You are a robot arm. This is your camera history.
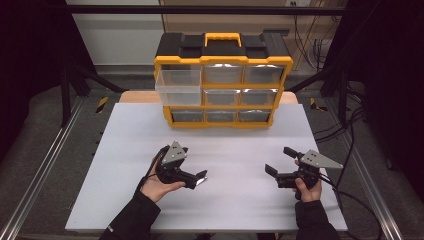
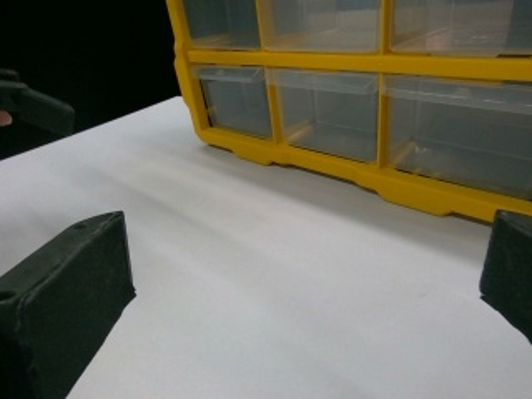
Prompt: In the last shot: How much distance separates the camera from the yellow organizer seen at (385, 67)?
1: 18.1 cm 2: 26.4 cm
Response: 2: 26.4 cm

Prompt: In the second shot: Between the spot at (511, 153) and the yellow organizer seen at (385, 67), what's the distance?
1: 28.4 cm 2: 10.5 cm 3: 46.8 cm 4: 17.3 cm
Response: 2: 10.5 cm

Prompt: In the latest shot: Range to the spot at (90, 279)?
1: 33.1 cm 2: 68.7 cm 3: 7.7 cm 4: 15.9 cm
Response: 3: 7.7 cm

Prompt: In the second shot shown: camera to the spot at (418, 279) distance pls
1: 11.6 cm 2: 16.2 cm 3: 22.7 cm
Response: 3: 22.7 cm

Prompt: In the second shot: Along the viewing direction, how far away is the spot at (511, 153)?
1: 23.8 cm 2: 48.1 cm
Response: 1: 23.8 cm

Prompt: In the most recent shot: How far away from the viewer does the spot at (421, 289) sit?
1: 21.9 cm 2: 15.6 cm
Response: 1: 21.9 cm

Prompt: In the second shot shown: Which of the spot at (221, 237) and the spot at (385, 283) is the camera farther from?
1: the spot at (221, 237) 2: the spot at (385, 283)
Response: 1: the spot at (221, 237)

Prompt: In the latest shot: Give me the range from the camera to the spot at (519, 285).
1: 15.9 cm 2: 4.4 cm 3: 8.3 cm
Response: 3: 8.3 cm

